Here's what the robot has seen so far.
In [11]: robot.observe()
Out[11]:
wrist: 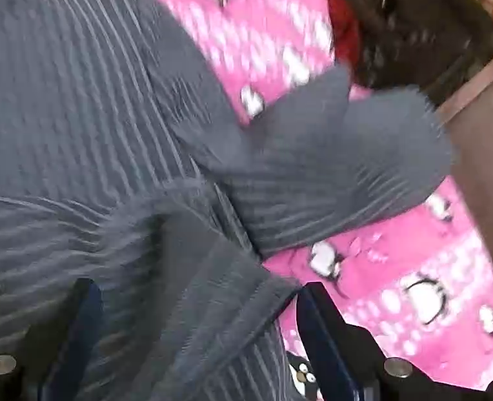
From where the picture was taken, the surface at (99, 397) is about 13.5 centimetres away.
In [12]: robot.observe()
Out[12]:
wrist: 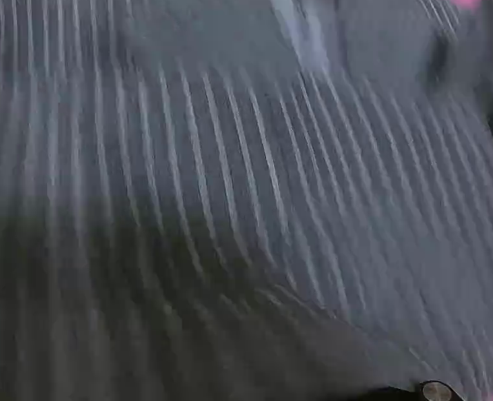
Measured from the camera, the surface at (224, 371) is 8.8 centimetres away.
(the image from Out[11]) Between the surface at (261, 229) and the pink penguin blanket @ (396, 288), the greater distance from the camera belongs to the pink penguin blanket @ (396, 288).
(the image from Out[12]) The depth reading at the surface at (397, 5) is 20.2 centimetres.
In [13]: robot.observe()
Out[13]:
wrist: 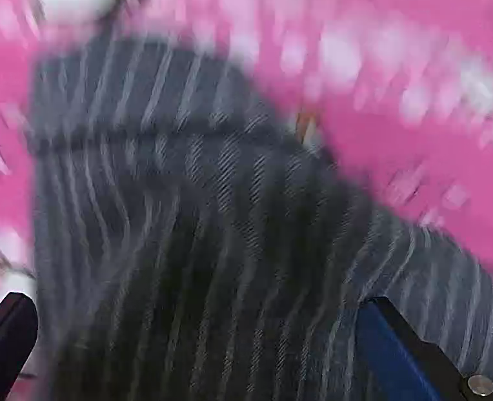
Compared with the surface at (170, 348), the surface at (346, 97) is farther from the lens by 5.6 centimetres.
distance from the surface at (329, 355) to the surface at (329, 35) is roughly 12.5 centimetres
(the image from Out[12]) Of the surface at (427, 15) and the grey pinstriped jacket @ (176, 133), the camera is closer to the grey pinstriped jacket @ (176, 133).
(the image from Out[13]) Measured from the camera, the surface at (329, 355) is 10.3 centimetres away.
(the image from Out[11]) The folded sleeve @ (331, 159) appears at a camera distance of 26.8 centimetres.
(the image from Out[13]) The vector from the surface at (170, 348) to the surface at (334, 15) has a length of 15.4 centimetres.
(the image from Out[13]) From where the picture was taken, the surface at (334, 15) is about 16.6 centimetres away.
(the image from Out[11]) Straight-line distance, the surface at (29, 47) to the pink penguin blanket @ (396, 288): 33.0 centimetres.
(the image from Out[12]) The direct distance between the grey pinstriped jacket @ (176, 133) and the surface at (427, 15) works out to 18.3 centimetres.
